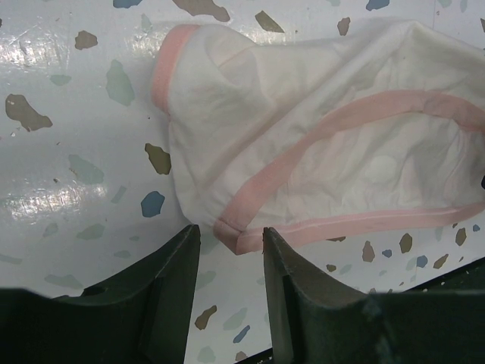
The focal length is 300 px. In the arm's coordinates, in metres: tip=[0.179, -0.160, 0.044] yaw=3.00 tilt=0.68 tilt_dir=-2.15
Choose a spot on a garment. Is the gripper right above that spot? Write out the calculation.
Garment: at (347, 136)
Where the gripper would land: (218, 216)
Error right in the picture ~ 0.090 m
Error up in the picture ~ 0.044 m
Picture right, in the arm's axes = (cos(yaw), sin(yaw)) = (cos(3.00), sin(3.00)) = (-0.990, 0.141)
Picture up, in the arm's axes = (-sin(yaw), cos(yaw)) = (-0.141, -0.990)
Move = error right * picture right + error up * picture up = 0.090 * (-0.990, 0.141) + 0.044 * (-0.141, -0.990) = (-0.095, -0.031) m
Target = tip + move = (0.179, -0.160) + (-0.095, -0.031) = (0.084, -0.191) m
Length of the move = sqrt((-0.095)**2 + (-0.031)**2) = 0.100 m
Lined up (within 0.02 m)? 0.100 >= 0.02, so no
